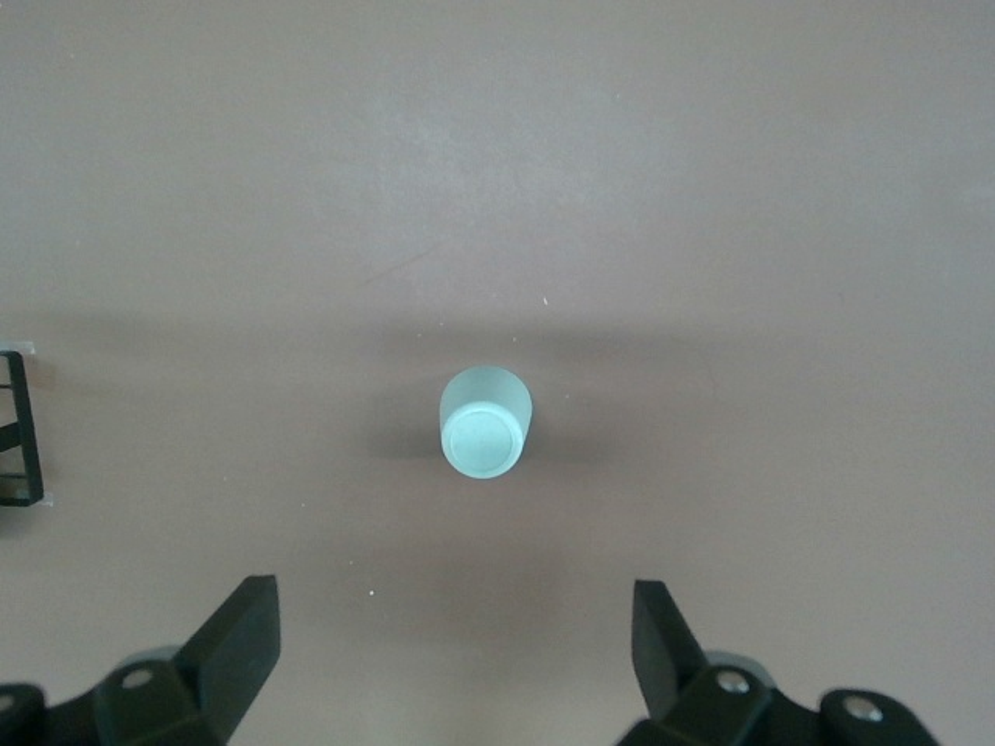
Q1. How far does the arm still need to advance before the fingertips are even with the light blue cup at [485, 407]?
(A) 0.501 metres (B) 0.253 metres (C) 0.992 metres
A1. B

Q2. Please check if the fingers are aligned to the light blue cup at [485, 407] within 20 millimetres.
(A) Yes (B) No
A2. A

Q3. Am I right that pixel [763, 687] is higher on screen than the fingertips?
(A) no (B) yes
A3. A

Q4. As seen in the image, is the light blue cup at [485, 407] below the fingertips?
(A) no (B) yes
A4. A

